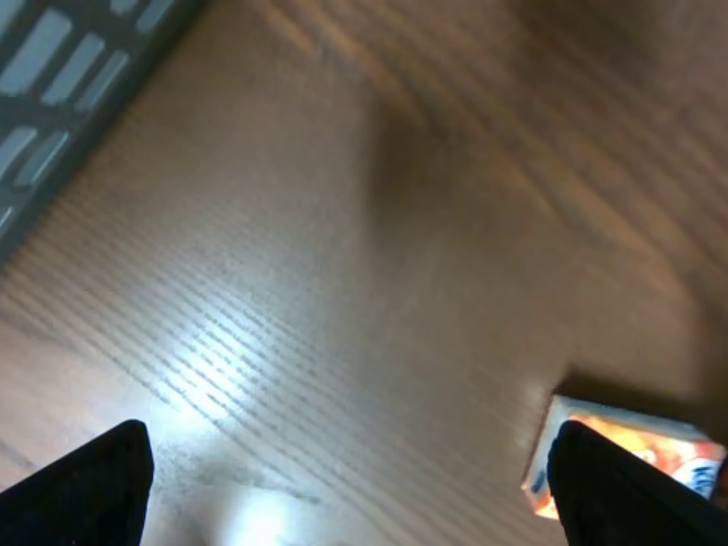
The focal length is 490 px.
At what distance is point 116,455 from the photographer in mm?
83

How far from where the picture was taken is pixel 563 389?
244 mm

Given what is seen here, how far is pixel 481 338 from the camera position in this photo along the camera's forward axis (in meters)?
0.240

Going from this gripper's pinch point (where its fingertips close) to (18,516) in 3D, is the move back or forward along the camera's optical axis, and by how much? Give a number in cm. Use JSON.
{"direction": "back", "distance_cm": 3.6}

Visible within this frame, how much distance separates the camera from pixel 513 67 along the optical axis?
0.222 meters

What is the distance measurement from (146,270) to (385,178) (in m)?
0.122

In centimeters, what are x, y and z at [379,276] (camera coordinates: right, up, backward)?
(0.7, -0.2, -23.4)

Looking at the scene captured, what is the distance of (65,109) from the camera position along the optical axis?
0.161m

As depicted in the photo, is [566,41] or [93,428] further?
[93,428]

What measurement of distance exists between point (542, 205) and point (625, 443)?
11.2cm

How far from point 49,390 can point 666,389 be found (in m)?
0.306

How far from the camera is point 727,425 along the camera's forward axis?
249mm

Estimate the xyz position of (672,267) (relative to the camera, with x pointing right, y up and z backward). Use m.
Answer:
(0.146, 0.003, -0.237)

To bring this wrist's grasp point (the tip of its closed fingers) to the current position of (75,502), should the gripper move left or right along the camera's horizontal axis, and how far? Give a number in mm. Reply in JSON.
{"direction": "left", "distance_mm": 39}

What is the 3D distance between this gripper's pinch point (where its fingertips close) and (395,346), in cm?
14.6

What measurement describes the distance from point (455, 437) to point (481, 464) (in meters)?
0.020

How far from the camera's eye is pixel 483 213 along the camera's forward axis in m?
0.231

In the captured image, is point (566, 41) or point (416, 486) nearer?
point (566, 41)

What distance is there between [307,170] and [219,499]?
0.172m

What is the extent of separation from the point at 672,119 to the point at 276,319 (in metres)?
0.205

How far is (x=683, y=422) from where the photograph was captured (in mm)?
248

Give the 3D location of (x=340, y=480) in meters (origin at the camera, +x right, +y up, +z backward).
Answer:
(-0.012, -0.105, -0.249)

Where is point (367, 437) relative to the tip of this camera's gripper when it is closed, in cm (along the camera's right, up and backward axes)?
(0.6, -4.8, -15.1)

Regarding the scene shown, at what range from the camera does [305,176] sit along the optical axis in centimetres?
22.7

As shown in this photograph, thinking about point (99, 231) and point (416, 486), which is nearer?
point (99, 231)
